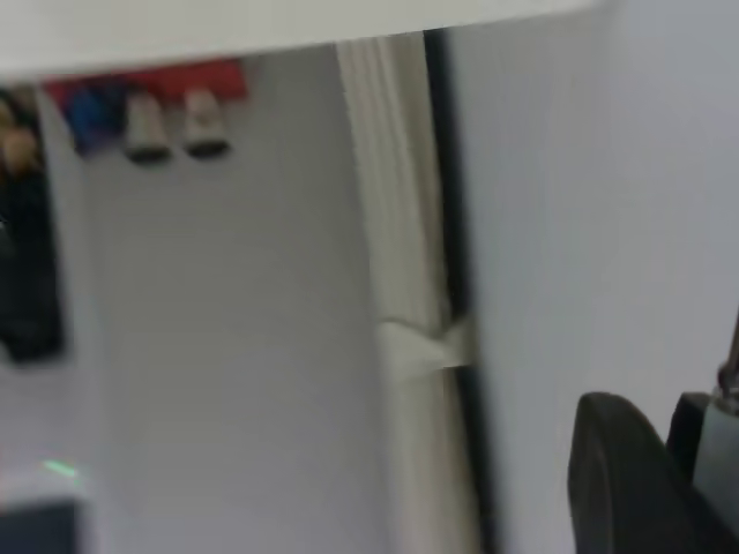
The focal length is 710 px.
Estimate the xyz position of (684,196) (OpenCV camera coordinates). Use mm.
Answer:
(247, -72, 574)

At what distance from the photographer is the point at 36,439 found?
1632 millimetres

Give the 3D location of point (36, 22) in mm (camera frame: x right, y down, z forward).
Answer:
(-204, -158, 428)

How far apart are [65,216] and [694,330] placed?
39.35 inches

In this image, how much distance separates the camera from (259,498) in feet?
4.19

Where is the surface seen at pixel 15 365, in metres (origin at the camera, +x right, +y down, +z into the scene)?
(-0.843, 0.187, 1.665)

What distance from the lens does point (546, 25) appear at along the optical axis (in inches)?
28.57

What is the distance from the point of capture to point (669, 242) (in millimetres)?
605

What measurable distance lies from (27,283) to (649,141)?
154.2cm

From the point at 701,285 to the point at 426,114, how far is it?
0.57m

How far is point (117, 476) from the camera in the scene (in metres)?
1.24

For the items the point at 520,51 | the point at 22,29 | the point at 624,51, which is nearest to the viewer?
the point at 22,29

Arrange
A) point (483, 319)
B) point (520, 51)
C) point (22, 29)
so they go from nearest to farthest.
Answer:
point (22, 29)
point (520, 51)
point (483, 319)

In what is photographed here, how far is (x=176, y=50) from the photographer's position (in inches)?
20.15

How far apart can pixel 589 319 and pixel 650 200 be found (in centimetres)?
18.2

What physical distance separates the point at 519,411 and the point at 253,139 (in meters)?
0.65

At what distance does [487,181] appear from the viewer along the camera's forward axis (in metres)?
0.95

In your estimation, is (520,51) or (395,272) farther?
(395,272)

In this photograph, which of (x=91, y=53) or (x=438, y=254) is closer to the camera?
(x=91, y=53)

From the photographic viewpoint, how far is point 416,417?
1.18m

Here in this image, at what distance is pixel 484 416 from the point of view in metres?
1.15

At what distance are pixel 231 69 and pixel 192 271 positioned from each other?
0.35m

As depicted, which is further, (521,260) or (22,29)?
(521,260)
